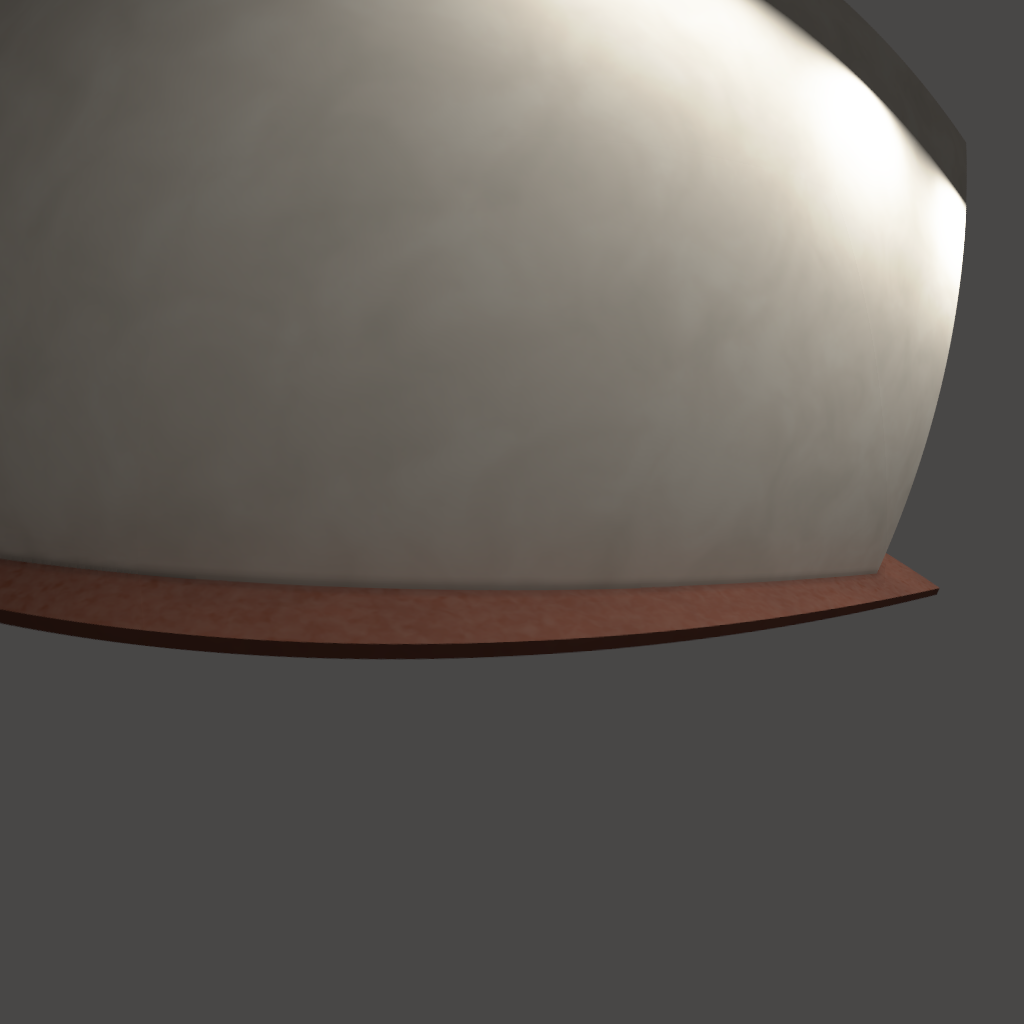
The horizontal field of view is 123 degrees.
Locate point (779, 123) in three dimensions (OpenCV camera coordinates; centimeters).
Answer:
(88.2, -128.2, 102.6)

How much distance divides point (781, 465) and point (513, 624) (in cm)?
115.0

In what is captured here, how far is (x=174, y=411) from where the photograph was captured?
0.948 meters

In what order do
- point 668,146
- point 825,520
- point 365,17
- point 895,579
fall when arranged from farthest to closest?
point 895,579
point 825,520
point 668,146
point 365,17

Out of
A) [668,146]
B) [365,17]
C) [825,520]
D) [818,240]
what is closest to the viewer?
[365,17]

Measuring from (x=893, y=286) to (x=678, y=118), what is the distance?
4.107 ft

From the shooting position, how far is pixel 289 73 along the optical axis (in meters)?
0.688

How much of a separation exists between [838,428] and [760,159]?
1.086m

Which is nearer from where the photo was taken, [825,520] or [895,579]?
[825,520]

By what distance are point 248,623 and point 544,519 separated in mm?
855

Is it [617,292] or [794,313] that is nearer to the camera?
[617,292]

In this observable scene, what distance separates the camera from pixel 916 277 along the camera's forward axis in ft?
4.721

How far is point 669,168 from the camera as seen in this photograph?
1.033m

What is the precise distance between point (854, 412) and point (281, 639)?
2.182m

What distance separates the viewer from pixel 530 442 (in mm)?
1262

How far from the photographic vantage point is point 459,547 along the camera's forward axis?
1330 millimetres

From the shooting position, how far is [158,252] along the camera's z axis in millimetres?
781

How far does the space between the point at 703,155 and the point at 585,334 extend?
2.262ft

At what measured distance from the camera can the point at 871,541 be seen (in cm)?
202.5

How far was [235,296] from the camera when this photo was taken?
2.932 feet

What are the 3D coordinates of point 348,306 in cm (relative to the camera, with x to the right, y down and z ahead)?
(-37.7, -47.4, 98.8)

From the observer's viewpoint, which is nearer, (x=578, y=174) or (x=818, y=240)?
(x=578, y=174)

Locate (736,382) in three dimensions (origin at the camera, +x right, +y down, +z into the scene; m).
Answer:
(0.718, -0.414, 1.374)
